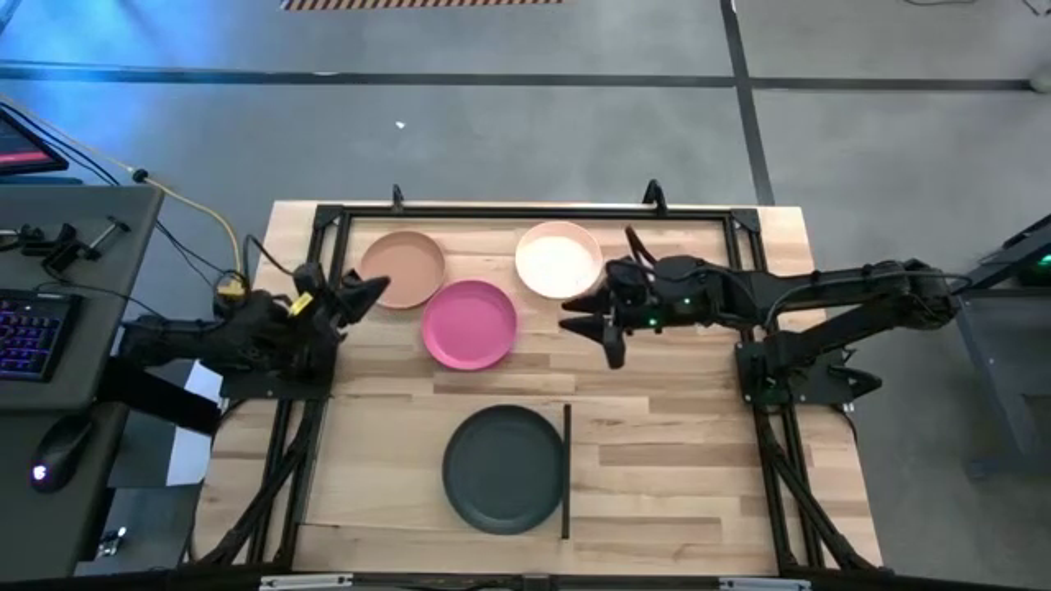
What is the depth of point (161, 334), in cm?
85.0
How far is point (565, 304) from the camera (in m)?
0.80
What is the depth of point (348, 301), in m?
0.81
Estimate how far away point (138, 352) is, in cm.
87.0
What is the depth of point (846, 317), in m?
0.80
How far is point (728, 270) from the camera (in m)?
0.70
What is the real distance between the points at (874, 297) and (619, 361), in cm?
33.1
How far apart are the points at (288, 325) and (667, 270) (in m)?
0.58
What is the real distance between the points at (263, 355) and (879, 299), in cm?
89.6
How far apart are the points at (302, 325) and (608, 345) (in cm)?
47.4
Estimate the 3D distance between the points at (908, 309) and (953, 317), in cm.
7.6
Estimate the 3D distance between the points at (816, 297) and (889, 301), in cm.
8.7
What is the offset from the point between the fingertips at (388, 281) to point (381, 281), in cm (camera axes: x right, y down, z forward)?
-0.8, 0.0, -0.8
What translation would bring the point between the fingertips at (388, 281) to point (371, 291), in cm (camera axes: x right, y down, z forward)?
-2.3, 1.5, -0.9
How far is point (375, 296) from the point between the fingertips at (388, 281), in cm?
3.0
